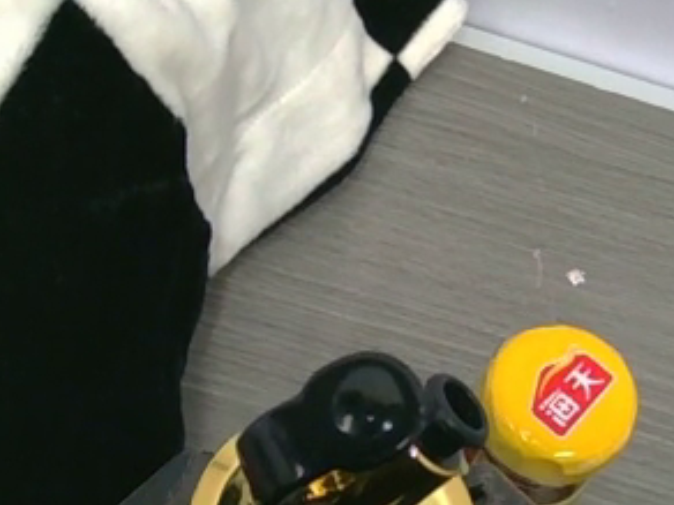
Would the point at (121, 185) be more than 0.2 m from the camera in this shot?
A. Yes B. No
A. Yes

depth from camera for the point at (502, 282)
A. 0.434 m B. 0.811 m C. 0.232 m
A. 0.434 m

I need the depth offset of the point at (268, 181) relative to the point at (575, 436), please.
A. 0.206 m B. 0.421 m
A. 0.206 m

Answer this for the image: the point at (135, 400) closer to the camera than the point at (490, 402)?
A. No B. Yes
A. No

